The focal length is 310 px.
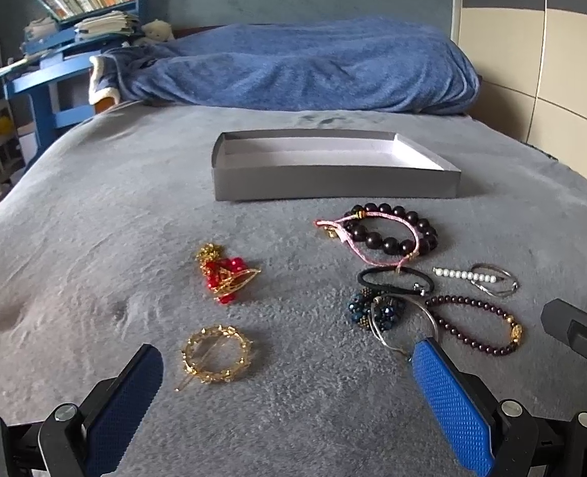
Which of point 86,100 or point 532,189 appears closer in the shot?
point 532,189

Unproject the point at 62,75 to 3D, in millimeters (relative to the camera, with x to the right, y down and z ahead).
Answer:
(-1082, -801, 1023)

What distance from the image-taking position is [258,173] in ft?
0.991

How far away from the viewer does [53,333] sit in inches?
6.38

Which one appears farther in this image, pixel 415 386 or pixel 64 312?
pixel 64 312

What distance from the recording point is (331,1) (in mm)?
1424

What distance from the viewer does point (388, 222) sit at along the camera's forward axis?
0.972ft

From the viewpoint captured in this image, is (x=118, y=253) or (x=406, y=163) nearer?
(x=118, y=253)

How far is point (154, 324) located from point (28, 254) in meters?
0.189

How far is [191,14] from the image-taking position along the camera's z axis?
1.348 metres

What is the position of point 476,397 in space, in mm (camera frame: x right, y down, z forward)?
(51, 43, 67)

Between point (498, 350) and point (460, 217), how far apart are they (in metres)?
0.190

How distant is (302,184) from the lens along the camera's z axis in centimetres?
31.6

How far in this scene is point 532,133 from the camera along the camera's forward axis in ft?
3.861

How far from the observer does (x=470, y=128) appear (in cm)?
82.8

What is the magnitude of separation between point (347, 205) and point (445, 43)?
1.069 metres

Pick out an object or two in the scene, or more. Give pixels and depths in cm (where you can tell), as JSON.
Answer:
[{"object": "gold ring-shaped hair clip", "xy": [216, 360]}, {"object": "empty grey box", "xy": [335, 173], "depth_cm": 31.3}, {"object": "blue blanket", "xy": [304, 66], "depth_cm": 92.8}, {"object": "black bead bracelet", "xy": [395, 233]}]

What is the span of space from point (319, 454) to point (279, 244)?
17.2 cm
